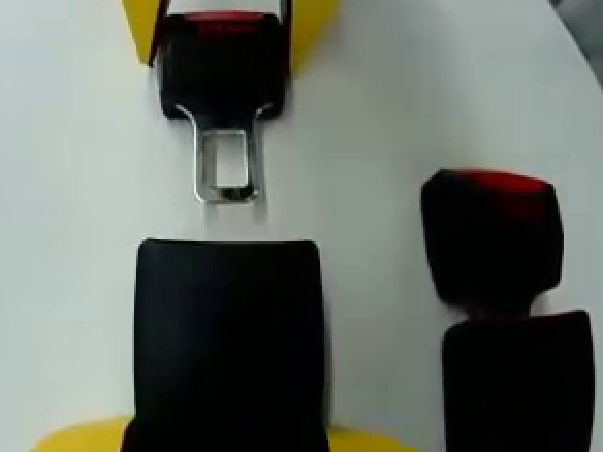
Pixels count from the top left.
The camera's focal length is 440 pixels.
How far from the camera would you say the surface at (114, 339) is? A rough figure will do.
5 in

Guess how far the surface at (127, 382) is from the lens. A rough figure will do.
5 in

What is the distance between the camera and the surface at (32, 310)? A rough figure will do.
5 in

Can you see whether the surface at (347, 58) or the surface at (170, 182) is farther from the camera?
the surface at (347, 58)

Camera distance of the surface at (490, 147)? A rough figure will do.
8 in

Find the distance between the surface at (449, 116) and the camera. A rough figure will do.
8 in

